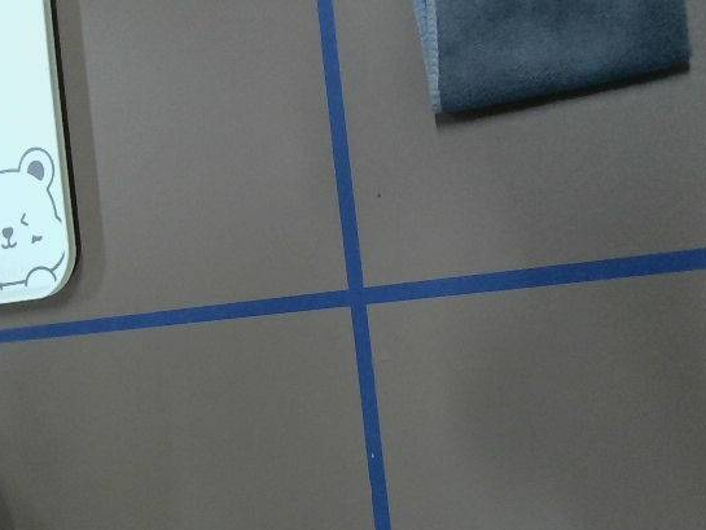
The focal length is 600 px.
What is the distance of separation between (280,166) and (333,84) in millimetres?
58

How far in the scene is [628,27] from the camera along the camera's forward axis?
285 mm

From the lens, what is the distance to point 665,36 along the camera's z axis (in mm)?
279

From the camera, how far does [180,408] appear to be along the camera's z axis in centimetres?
40.0

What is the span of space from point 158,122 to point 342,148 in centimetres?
13.7

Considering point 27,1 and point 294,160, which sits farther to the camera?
point 27,1

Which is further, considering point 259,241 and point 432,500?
point 259,241

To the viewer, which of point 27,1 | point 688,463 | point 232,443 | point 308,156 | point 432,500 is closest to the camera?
point 688,463

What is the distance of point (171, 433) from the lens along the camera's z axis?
40.3cm

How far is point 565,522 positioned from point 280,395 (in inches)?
6.91

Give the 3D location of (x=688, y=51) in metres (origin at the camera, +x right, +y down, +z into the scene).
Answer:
(0.157, -0.100, 0.278)

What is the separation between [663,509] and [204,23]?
0.383 m

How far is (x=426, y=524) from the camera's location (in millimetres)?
337

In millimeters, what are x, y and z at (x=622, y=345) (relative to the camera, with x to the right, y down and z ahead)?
(134, 40, 296)

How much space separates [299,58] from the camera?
0.362 meters

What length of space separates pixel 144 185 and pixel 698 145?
331mm

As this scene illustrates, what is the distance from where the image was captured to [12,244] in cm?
45.4

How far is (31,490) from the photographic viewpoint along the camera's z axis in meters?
0.455

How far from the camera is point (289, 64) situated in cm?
36.5

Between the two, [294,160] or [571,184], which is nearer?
[571,184]

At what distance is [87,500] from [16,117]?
0.288 m

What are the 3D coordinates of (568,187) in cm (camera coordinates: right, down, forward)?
(11.0, -4.0, 30.5)

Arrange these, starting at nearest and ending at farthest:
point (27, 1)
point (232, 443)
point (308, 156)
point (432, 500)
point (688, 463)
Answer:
1. point (688, 463)
2. point (432, 500)
3. point (308, 156)
4. point (232, 443)
5. point (27, 1)
